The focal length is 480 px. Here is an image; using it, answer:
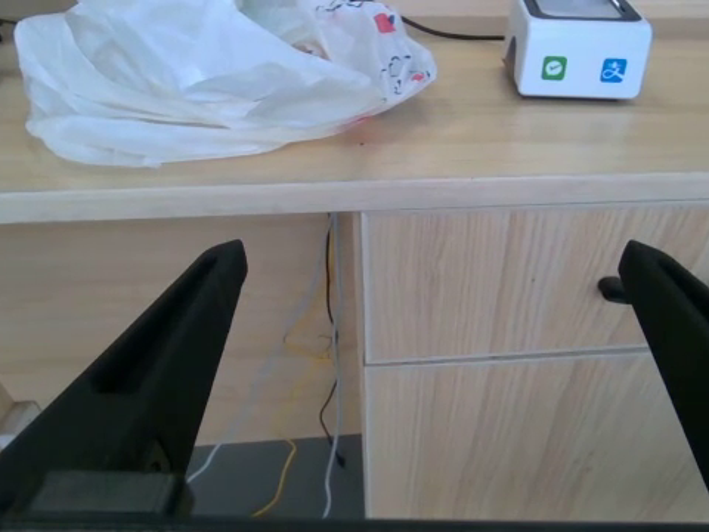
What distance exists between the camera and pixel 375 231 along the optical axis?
1.013 ft

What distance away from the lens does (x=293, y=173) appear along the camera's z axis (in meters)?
0.300

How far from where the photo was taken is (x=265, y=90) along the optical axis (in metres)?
0.271

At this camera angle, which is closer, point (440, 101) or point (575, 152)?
point (575, 152)

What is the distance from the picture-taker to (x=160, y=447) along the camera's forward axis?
0.274 ft

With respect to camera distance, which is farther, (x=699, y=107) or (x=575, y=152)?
(x=699, y=107)

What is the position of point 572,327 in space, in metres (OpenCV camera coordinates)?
(0.177, 0.050, 0.370)

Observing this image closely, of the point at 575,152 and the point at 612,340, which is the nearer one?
the point at 575,152

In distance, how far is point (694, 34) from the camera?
0.530 meters

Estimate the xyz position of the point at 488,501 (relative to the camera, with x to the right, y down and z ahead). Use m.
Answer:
(0.155, 0.274, 0.534)

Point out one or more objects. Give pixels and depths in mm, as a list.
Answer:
- crumpled shopping bag (210, 82): 248 mm

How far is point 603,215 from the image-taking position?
0.304 m

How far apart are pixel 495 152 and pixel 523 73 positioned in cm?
11.5

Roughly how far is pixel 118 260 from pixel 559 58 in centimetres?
80.0

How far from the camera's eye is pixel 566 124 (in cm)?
34.2

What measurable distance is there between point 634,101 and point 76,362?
1137 millimetres

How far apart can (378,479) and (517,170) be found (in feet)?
1.154

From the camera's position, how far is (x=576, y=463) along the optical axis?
49.4 centimetres
